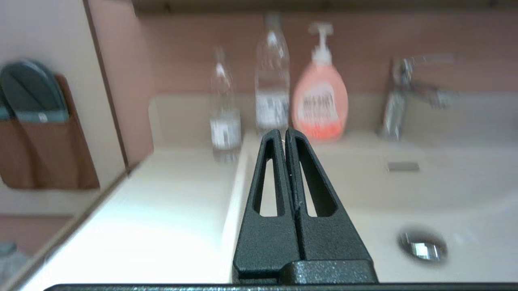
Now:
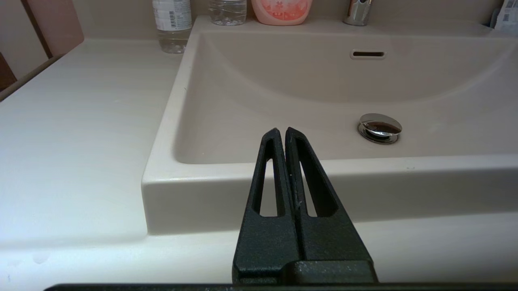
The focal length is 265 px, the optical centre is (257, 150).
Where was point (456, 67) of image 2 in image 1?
[500, 178]
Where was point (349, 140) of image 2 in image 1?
[389, 258]
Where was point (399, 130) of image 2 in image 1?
[443, 249]
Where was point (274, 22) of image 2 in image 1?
[313, 139]
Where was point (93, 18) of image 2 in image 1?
[163, 136]
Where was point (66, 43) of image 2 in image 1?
[140, 153]
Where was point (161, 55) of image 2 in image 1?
[214, 167]
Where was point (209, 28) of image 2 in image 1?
[255, 147]
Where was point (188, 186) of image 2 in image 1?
out of view
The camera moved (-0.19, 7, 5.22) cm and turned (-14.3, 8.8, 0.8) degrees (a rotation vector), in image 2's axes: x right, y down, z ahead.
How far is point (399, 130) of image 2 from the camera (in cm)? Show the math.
Same point in image 1: (443, 249)
Lens distortion: small
With the camera's turn undone = (443, 249) rotated by (14.3, -8.8, -0.8) degrees = (381, 172)
Shift in y = 172 - 130 = 42 px
Pixels from centre = 172 - 150 = 22 px
Depth = (focal length * move down - pixels from centre * move ahead) / shift = (265 * 7 - 22 * 5.22) / 42 = (1855 - 114.84) / 42 = 1740.16 / 42 = 41.4 cm
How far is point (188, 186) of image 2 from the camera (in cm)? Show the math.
Same point in image 1: out of view, so can't triangulate
Depth: about 16.5 cm
